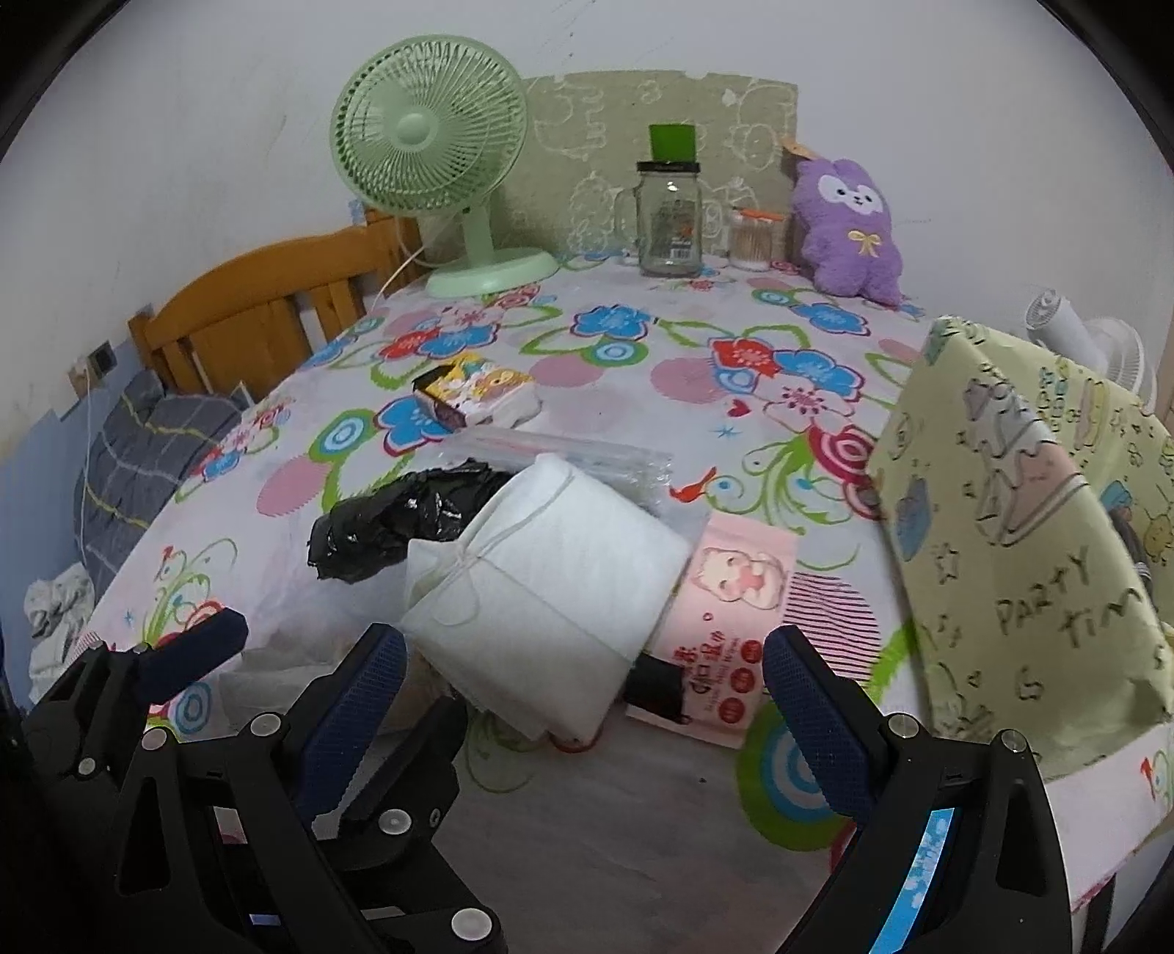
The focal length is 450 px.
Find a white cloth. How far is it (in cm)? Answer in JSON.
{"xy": [536, 614], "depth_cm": 13.2}
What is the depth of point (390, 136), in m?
0.299
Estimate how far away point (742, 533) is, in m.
0.173
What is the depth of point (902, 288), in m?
0.510
